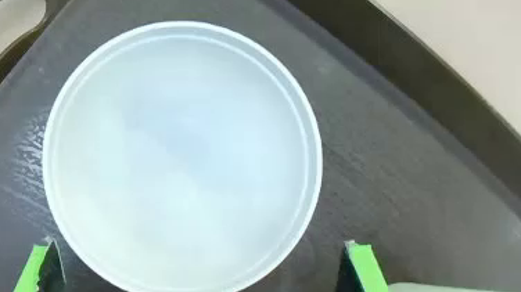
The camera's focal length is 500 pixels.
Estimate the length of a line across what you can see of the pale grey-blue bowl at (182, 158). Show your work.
Real size: about 11.4 cm
Edge pixels: (42, 161), (322, 161)
Size in the image = 322 - 42 = 280 px
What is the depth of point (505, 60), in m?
0.294
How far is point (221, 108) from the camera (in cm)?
24.1
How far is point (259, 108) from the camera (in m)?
0.236
